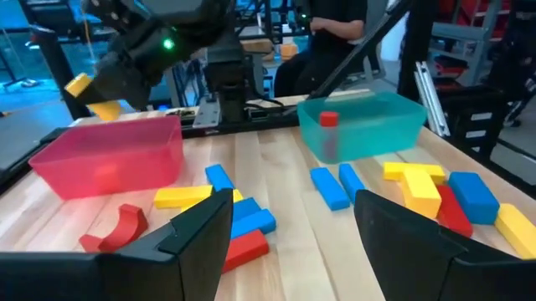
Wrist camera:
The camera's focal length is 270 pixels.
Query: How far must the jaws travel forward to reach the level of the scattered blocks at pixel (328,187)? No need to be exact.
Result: 22cm.
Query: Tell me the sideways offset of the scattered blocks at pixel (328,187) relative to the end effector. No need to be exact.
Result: Right by 6cm.
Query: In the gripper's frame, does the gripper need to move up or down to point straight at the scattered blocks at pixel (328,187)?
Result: Down.
